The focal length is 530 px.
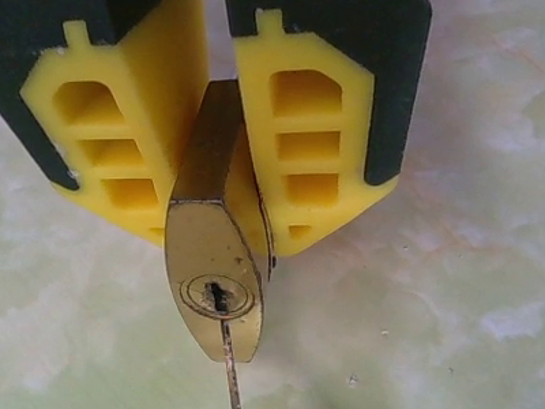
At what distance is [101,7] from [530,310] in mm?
110

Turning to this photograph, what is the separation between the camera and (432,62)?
0.559 feet

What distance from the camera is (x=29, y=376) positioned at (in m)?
0.130

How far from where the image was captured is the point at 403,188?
14.6 cm

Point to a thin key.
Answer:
(235, 396)

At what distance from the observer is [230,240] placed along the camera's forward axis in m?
0.090

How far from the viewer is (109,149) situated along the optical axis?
96 mm

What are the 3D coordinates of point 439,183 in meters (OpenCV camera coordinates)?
(0.044, -0.005, 0.146)

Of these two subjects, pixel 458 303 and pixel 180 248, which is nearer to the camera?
pixel 180 248

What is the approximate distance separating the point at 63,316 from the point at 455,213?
0.107 meters

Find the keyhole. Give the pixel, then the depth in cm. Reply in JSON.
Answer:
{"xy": [214, 295], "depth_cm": 10.0}

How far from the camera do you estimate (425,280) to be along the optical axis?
0.131 metres

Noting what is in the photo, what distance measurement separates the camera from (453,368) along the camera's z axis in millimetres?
118

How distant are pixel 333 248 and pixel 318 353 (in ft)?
0.093

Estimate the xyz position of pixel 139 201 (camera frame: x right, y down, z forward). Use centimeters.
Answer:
(-2.7, -0.1, 10.5)

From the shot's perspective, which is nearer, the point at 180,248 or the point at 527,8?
the point at 180,248

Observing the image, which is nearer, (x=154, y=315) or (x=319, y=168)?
(x=319, y=168)

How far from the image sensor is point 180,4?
9.8 cm

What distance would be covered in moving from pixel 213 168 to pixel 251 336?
0.038m
